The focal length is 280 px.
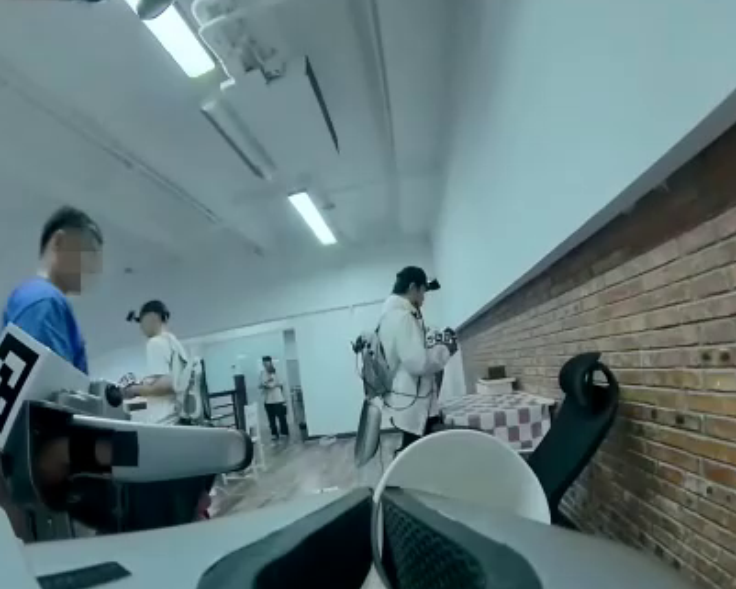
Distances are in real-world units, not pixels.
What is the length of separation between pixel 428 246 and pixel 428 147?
186.5 cm

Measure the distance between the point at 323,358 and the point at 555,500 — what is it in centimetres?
397.6

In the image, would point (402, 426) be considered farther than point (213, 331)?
No

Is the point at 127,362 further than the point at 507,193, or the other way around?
the point at 127,362

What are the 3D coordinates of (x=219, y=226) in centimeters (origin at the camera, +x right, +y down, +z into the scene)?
(-217.0, -105.7, 389.5)

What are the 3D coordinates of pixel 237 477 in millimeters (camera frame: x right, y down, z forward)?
(-1519, 2006, 2531)

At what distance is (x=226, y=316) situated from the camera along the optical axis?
466.6 centimetres

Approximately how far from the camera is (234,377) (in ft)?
14.869

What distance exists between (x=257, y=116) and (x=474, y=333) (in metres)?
2.765

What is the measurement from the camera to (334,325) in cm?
437.0

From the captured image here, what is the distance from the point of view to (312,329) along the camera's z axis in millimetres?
4425

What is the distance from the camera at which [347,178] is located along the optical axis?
3110mm

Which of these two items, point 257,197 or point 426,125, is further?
point 257,197

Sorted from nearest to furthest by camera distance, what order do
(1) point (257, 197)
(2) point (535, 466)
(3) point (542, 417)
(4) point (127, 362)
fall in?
1. (2) point (535, 466)
2. (3) point (542, 417)
3. (1) point (257, 197)
4. (4) point (127, 362)

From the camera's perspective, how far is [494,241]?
5.332 ft

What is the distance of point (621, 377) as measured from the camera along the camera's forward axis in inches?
29.09

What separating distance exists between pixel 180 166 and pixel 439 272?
3.321 metres

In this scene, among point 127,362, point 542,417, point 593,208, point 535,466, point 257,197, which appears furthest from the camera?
point 127,362

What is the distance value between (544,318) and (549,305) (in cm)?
10.3

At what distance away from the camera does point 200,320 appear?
4712 millimetres

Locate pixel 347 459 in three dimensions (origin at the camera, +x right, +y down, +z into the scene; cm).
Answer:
(-25.7, 194.3, 289.7)

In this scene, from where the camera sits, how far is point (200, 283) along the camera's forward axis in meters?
4.850

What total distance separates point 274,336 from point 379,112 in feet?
12.149
